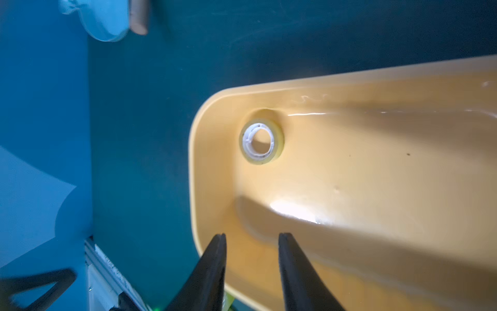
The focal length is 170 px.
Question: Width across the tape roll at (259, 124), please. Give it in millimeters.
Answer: 43 millimeters

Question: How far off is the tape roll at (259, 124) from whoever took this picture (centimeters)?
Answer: 16.3 centimeters

